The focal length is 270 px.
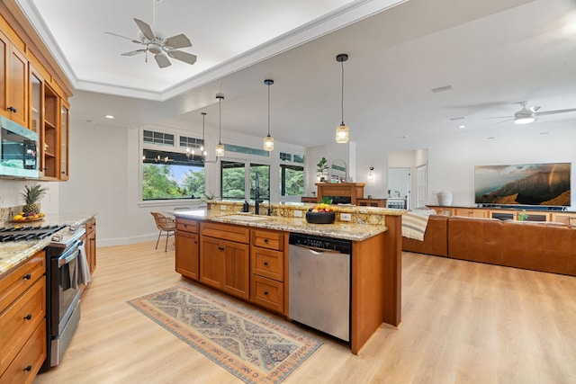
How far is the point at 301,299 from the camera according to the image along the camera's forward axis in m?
2.37

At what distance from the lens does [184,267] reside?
353 cm

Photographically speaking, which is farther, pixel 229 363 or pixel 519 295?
pixel 519 295

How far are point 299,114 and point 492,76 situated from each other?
3.37m

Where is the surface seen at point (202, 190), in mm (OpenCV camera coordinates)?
(-2196, -46, 6980)

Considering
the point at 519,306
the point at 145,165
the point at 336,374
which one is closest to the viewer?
the point at 336,374

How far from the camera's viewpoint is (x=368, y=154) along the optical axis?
9266 millimetres

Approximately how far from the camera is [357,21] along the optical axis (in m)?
2.09

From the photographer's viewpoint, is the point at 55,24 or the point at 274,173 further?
the point at 274,173

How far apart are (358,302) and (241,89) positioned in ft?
9.58

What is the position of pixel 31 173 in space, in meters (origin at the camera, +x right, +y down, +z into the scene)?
(-2.30, -0.17, 2.42)

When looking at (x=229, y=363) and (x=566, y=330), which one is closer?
(x=229, y=363)

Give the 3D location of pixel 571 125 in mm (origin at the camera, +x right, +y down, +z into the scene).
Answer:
(6803, -1601, 6496)

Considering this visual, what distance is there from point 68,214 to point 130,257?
4.49 feet

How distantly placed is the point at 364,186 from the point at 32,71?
7796 mm

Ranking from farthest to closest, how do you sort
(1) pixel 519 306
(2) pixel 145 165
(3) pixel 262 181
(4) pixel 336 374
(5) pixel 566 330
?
(3) pixel 262 181 > (2) pixel 145 165 > (1) pixel 519 306 > (5) pixel 566 330 > (4) pixel 336 374

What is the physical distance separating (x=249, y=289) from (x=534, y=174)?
314 inches

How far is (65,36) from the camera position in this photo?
9.86 feet

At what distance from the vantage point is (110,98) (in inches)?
155

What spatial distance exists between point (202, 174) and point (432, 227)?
212 inches

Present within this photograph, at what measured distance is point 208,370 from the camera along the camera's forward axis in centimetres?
189

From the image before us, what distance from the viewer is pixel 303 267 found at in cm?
232

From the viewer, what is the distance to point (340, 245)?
6.93 feet
